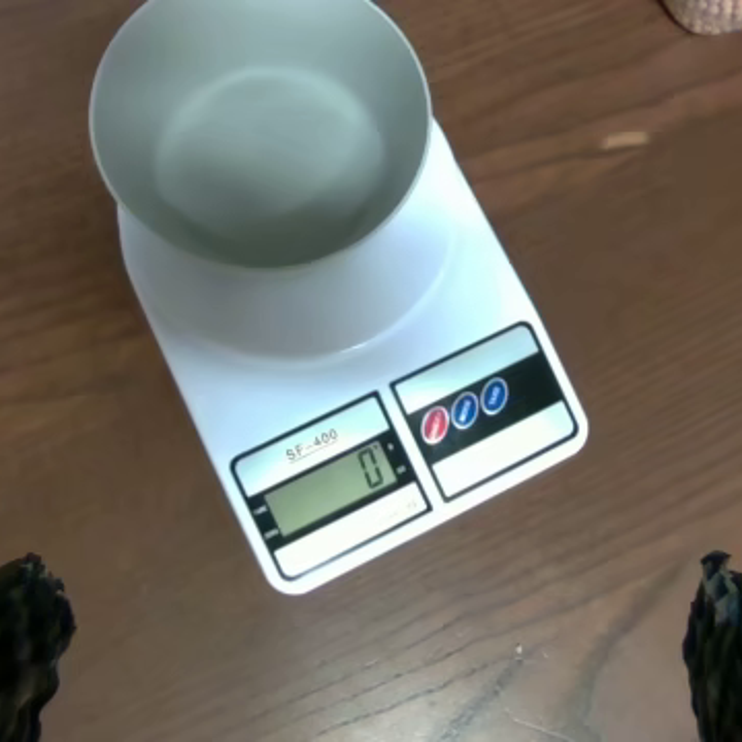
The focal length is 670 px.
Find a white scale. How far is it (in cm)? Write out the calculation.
Position in the image: (369, 374)
Edge pixels: (191, 412), (508, 262)
Size in the image = sqrt((508 - 191)^2 + (412 - 262)^2) = 351 px
Actual size: about 15.0 cm
Depth = focal length * actual size / size in the image = 670 * 15.0 / 351 = 28.6 cm
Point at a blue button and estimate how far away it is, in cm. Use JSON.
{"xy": [493, 390], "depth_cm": 28.9}
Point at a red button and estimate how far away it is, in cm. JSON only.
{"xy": [440, 419], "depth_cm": 28.5}
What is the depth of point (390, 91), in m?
0.262
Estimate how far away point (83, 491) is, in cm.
28.6
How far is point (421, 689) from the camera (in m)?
0.282
